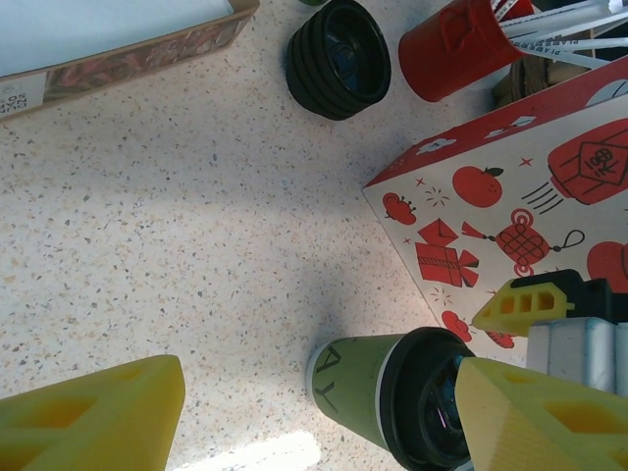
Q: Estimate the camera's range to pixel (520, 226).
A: ~29.4 cm
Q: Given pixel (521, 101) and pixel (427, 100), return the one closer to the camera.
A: Pixel (521, 101)
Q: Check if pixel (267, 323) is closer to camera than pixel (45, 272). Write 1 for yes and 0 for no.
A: 0
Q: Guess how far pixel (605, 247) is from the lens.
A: ~26.0 cm
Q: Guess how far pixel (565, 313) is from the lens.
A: ~18.9 cm
